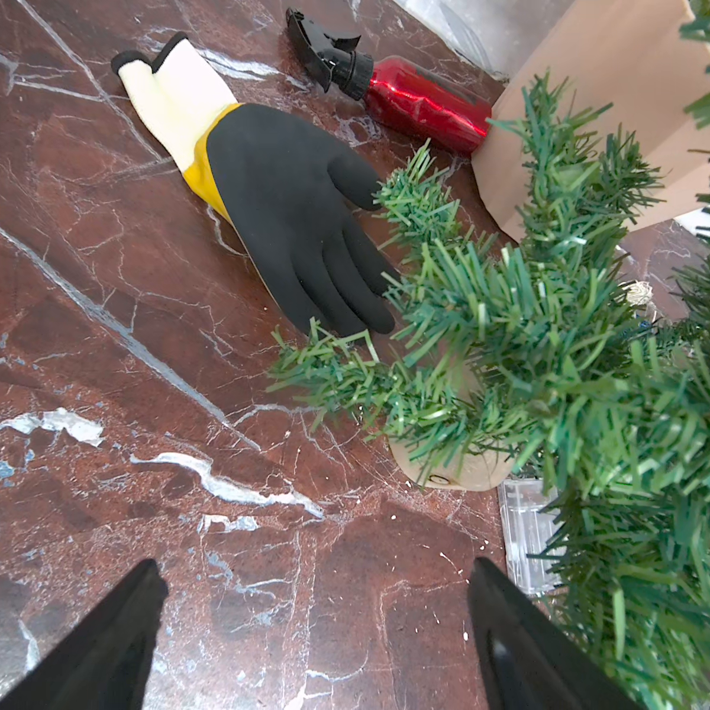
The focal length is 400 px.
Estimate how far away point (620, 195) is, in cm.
20.9
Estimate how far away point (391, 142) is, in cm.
37.0
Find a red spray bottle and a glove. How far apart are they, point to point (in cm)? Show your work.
Red spray bottle: pixel (412, 99), depth ≈ 34.1 cm
Glove: pixel (265, 166), depth ≈ 27.3 cm
Gap across the image ≈ 14.4 cm
Depth gap = 34.1 − 27.3 = 6.8 cm
Distance = √(gap across the image² + depth gap²) = √(14.4² + 6.8²) = 15.9 cm
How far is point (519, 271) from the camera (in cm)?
13.2
